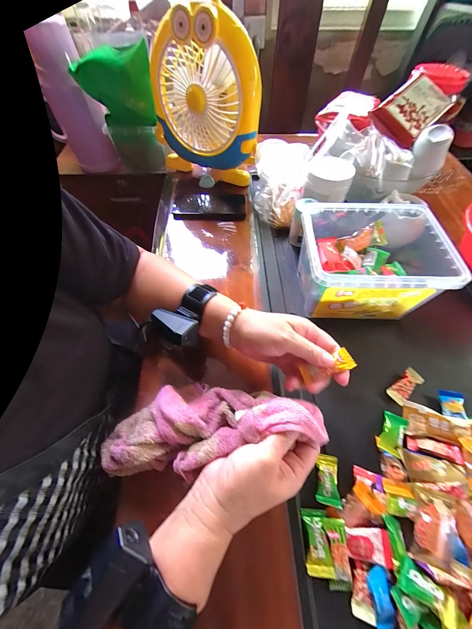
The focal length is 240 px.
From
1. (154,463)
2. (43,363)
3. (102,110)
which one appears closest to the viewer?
(43,363)

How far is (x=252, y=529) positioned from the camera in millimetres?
244

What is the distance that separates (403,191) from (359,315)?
295mm

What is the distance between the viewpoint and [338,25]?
0.950 metres

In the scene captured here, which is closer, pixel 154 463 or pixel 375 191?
pixel 154 463

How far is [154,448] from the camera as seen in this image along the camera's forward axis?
25.2cm

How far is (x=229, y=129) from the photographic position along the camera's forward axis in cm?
49.4

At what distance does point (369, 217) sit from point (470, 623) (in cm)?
53.0

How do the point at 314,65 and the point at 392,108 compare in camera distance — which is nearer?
the point at 392,108

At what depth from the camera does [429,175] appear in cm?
47.8

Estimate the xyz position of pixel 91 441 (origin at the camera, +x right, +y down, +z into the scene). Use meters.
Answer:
(-0.167, 0.147, 0.274)

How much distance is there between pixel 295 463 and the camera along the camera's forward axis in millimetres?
233

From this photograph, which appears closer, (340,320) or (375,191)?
(340,320)

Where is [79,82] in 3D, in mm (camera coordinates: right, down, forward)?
(-338, -501, 512)

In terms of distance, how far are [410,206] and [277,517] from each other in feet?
1.518

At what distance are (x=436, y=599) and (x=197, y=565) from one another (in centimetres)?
22.9

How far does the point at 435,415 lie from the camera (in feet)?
1.003

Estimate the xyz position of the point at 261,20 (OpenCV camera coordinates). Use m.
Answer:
(0.099, -1.138, 0.920)

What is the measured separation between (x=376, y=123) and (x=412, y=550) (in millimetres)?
698

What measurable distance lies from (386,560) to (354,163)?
0.588 m

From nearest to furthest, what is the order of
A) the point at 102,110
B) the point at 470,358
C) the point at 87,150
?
the point at 470,358
the point at 102,110
the point at 87,150

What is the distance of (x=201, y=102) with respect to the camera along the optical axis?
0.472 m

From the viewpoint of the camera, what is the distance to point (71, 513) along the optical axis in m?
0.246
